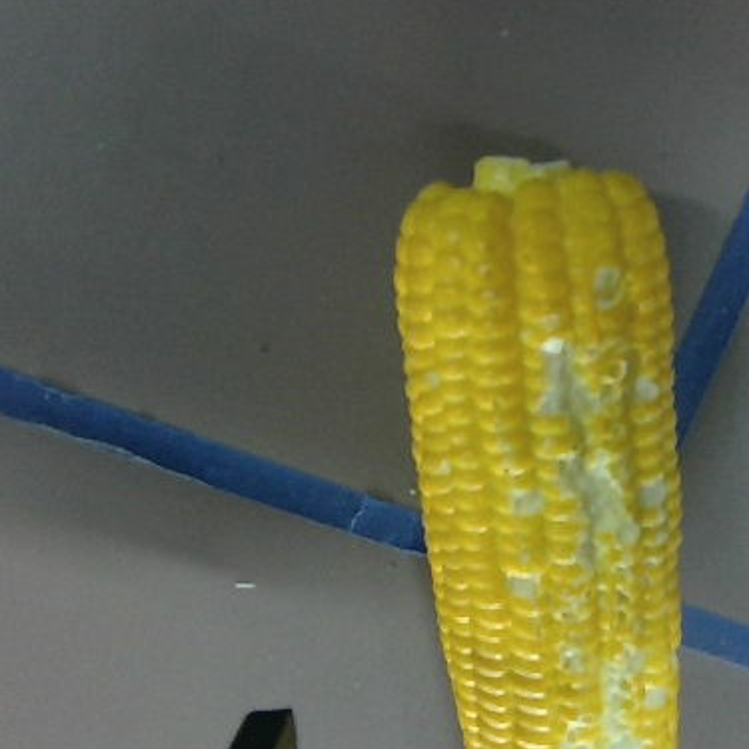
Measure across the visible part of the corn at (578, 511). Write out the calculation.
True span ~ 4.9 cm
Edges: (427, 522), (680, 504)
Span in the image = sqrt((680 - 427)**2 + (522 - 504)**2) = 254 px
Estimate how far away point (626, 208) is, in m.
0.16
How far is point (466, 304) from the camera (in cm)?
15.9
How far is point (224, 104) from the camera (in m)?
0.19
